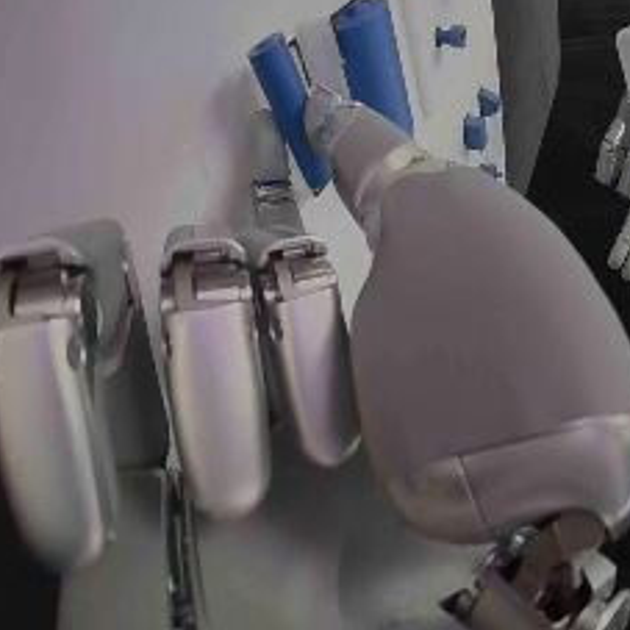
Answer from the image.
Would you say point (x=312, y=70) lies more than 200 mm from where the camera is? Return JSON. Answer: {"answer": false}
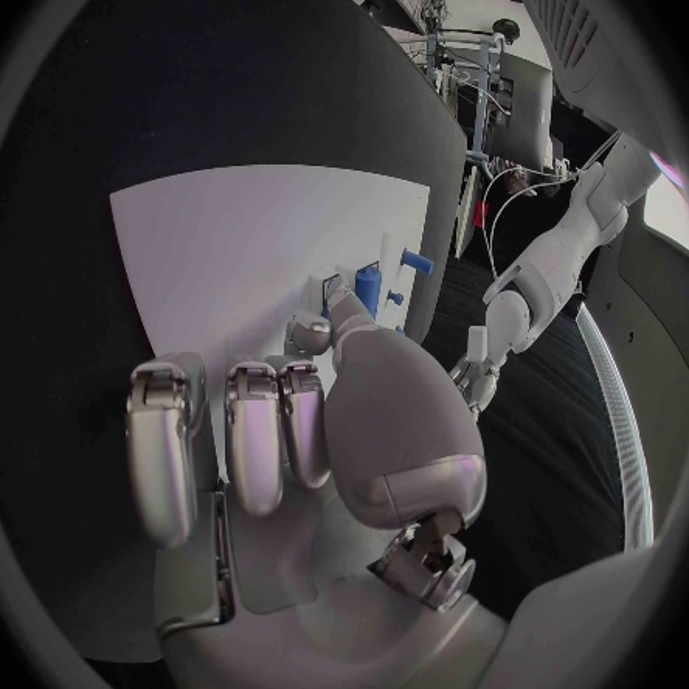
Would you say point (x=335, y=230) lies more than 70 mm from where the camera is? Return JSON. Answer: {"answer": true}
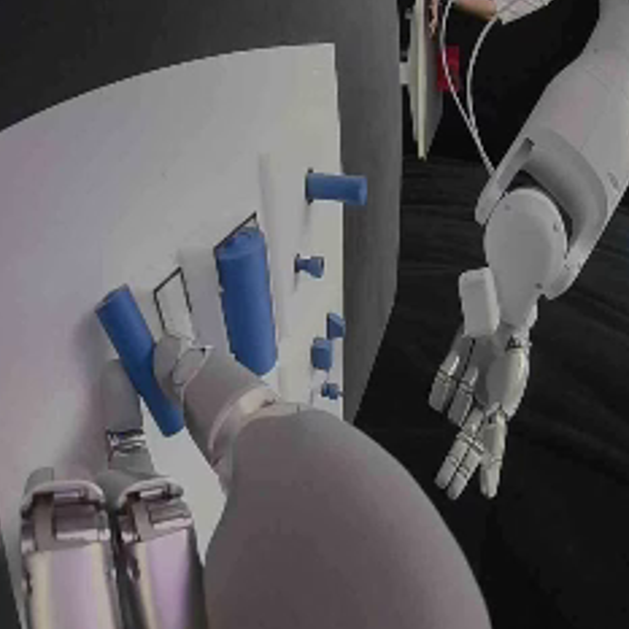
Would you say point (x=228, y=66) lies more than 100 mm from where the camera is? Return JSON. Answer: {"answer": true}
